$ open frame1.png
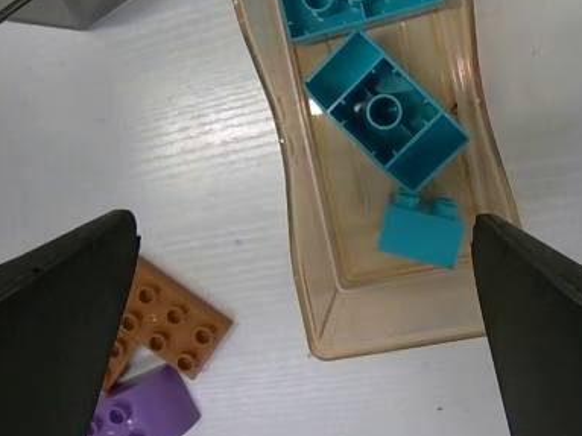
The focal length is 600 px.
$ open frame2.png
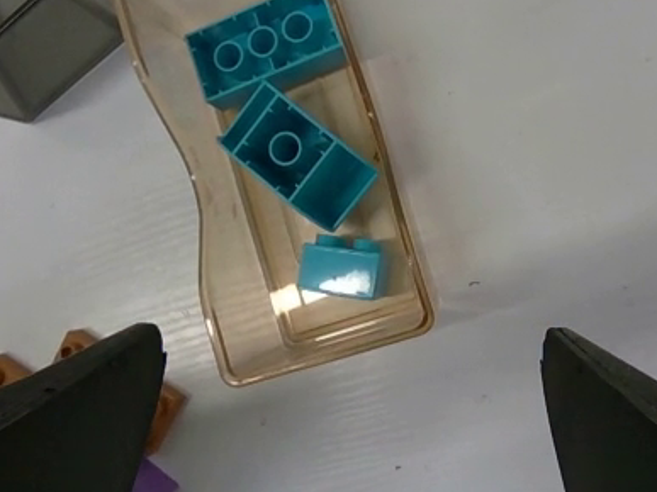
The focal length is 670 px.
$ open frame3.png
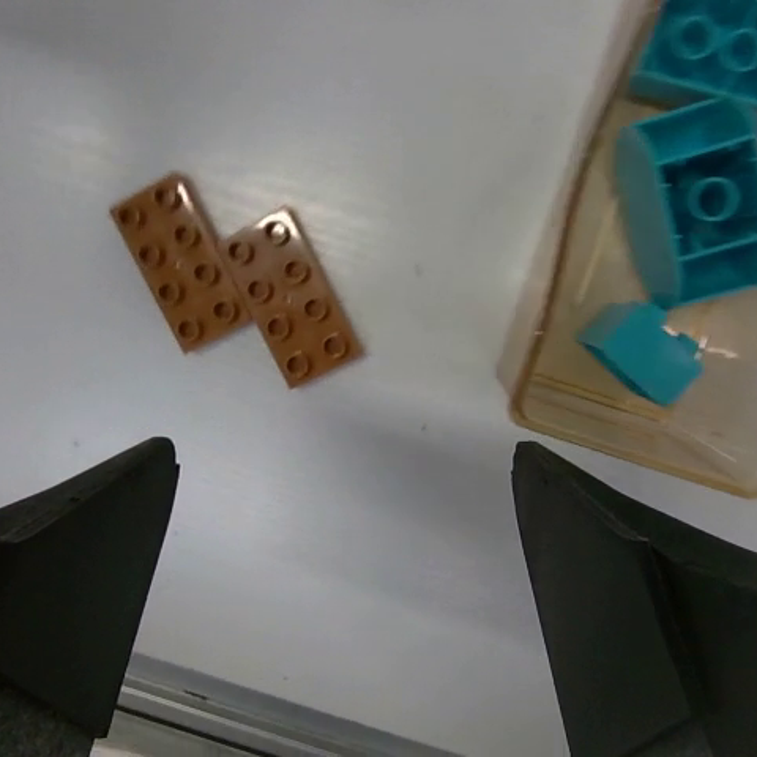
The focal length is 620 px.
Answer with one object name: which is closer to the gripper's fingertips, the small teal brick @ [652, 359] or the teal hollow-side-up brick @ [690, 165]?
small teal brick
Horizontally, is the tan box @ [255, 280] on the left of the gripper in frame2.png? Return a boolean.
true
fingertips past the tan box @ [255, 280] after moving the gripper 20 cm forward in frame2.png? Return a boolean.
true
